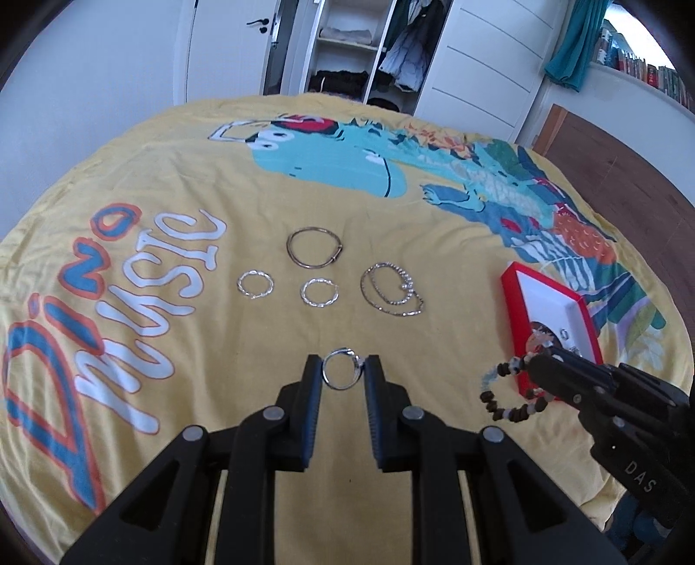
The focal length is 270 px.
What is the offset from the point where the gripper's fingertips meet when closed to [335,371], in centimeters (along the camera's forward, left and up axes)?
(9.9, 0.8, -3.4)

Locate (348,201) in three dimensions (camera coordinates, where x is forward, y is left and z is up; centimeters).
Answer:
(40.4, -0.7, 14.5)

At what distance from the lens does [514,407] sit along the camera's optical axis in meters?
0.24

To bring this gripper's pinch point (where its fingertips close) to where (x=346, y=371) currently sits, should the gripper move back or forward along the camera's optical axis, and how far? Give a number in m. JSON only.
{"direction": "forward", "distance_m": 0.101}

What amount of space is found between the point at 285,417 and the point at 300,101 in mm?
1092

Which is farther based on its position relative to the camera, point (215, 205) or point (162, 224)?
point (215, 205)

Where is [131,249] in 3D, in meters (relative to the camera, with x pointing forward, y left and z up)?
(0.248, 0.261, 0.054)

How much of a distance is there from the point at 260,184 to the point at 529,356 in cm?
41.6

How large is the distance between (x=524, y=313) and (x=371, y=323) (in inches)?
8.34

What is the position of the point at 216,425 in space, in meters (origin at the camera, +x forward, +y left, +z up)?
(0.169, 0.098, -0.100)

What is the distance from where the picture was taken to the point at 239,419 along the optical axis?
0.18 meters

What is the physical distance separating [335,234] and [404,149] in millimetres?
480

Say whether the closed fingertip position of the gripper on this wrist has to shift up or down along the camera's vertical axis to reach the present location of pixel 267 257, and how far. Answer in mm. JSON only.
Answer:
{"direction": "up", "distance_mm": 76}

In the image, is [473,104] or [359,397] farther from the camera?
[473,104]

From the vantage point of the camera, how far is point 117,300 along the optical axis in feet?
0.67

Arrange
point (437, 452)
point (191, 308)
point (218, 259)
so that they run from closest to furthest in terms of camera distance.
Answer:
point (437, 452)
point (191, 308)
point (218, 259)

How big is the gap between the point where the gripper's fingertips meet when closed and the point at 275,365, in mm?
110

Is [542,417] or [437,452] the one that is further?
[542,417]

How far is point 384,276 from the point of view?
0.32 m

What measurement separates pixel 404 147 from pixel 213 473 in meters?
0.79

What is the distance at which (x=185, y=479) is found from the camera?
4.7 centimetres

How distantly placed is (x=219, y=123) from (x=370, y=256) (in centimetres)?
61.8

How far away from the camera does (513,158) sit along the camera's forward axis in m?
0.85

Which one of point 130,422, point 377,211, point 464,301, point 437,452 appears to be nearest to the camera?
point 437,452

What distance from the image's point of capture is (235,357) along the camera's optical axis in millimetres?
213

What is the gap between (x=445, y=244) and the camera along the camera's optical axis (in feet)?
1.29

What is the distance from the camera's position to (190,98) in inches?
56.16
